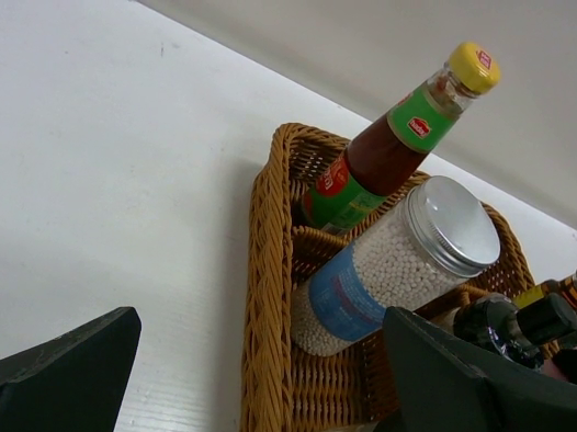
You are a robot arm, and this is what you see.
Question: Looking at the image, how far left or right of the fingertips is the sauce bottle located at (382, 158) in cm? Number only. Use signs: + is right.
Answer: +8.3

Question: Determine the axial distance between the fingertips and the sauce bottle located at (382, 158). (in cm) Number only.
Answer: 17.2

